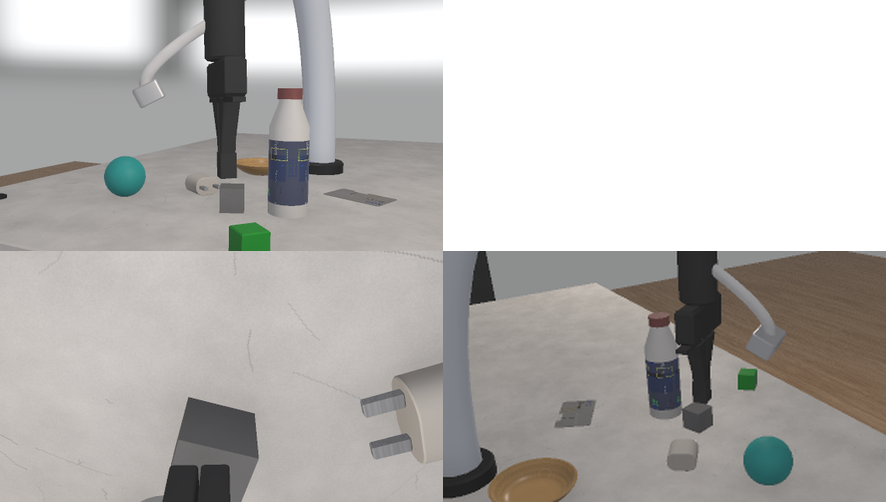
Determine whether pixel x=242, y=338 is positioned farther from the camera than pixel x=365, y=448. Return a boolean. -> false
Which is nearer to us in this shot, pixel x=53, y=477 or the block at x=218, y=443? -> block at x=218, y=443
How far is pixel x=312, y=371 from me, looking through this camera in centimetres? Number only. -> 14
